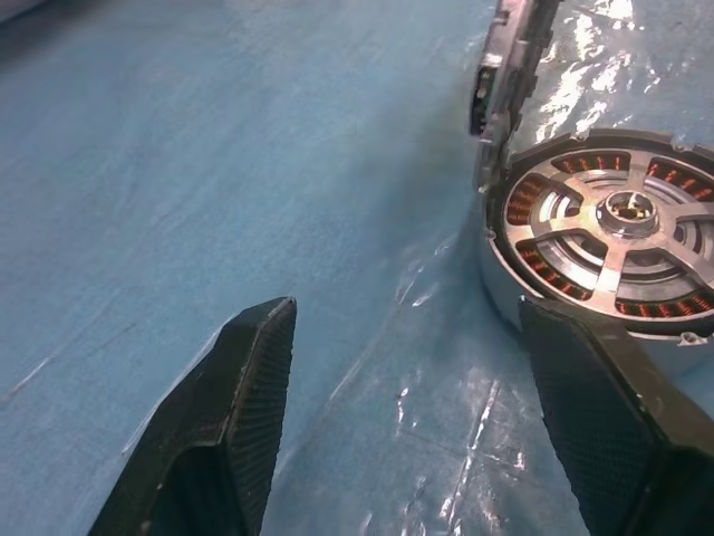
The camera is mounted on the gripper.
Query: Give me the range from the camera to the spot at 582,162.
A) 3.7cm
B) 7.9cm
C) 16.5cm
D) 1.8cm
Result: C)
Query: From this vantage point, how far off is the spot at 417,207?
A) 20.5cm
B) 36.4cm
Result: A)
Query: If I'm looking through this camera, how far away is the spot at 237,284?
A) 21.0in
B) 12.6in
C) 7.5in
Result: C)
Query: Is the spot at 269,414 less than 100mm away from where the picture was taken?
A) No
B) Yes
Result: B)
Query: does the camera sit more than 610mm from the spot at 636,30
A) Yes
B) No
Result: B)
